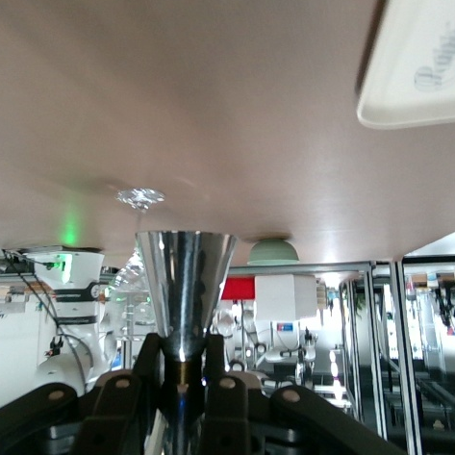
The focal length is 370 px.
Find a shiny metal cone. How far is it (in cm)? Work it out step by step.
Pixel: (186, 263)
Opposite edges: (186, 232), (186, 361)
Size in the image = 361 - 232 = 129 px
Physical size ~ 4.6 cm
Distance from the camera = focal length * physical size / size in the image = 370 * 4.6 / 129 = 13.2 cm
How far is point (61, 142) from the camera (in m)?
0.35
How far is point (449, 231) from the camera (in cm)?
87.1
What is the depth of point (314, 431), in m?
0.10
